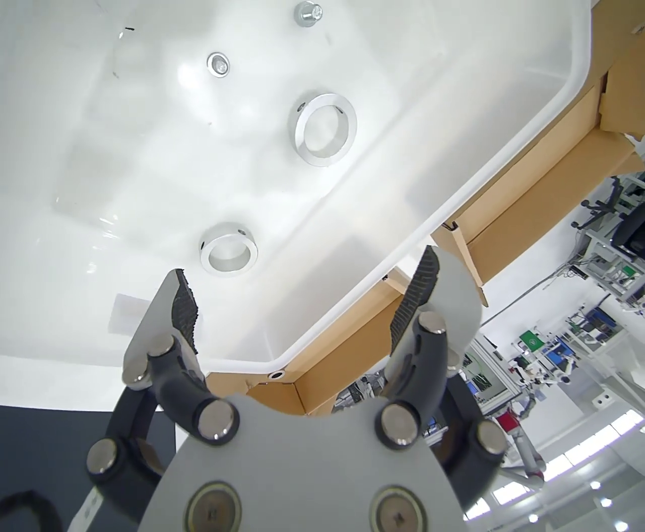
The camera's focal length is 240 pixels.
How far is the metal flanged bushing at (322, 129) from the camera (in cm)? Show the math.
Real size ≈ 5.1 cm
Edge pixels: (289, 129), (356, 129)
Size in the image = 356 − 289 = 67 px
Depth = focal length × real size ÷ size in the image = 240 × 5.1 ÷ 67 = 18.3 cm
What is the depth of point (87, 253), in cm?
18.3
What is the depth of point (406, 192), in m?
0.265
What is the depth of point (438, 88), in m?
0.196
